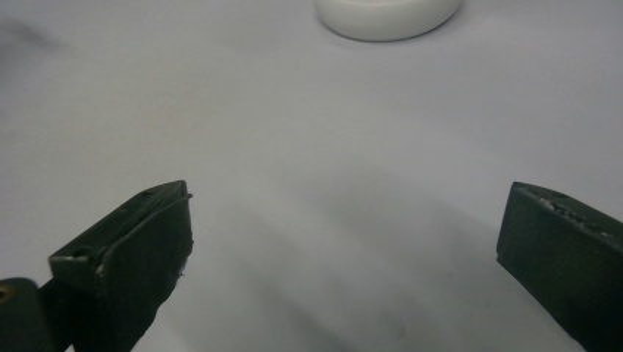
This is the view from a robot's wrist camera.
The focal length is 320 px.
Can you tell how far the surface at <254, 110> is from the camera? ~210 millimeters.
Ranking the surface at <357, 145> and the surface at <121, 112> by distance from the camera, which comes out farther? The surface at <121, 112>.
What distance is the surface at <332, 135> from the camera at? ~185 millimeters.
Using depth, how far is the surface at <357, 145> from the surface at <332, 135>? ~17 millimeters.
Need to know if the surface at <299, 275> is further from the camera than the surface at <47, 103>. No.
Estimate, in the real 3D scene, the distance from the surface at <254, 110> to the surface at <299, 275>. ~116 millimeters.
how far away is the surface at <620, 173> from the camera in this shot ~145 millimeters.
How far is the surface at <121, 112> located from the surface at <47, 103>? ~75 millimeters.
